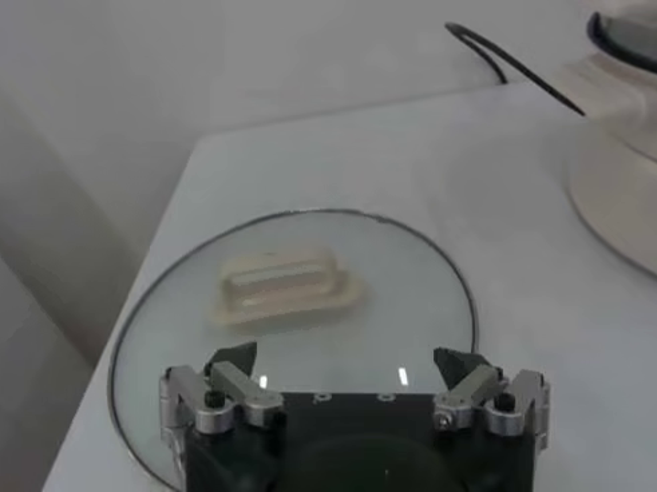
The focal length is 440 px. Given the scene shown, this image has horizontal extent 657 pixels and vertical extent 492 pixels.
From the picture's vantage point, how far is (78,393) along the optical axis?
67.1cm

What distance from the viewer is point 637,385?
257 millimetres

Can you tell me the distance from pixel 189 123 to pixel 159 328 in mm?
361

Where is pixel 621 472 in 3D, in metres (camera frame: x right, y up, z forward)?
(0.150, -0.116, 0.224)

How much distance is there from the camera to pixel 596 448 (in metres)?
0.235

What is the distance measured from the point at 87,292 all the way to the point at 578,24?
2.871 ft

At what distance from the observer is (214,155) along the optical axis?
0.576 m

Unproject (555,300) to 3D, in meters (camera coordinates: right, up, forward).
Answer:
(0.162, -0.039, 0.313)

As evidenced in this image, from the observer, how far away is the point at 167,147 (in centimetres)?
63.0

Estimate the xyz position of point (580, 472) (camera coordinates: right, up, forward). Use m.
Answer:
(0.130, -0.117, 0.227)

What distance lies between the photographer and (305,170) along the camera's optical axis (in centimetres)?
50.7

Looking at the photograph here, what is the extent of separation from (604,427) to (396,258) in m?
0.177

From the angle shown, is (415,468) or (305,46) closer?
(415,468)

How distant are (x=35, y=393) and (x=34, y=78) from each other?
417 mm

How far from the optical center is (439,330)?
30.0cm

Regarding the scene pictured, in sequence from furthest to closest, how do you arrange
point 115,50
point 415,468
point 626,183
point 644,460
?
point 115,50, point 626,183, point 644,460, point 415,468

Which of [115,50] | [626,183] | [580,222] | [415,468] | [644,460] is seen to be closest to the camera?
[415,468]

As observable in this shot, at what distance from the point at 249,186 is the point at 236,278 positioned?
217 mm

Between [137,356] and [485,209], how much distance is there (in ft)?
1.041

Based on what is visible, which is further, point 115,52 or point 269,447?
point 115,52

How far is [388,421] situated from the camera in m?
0.150

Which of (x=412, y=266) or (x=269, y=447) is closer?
(x=269, y=447)

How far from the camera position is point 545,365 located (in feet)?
0.905
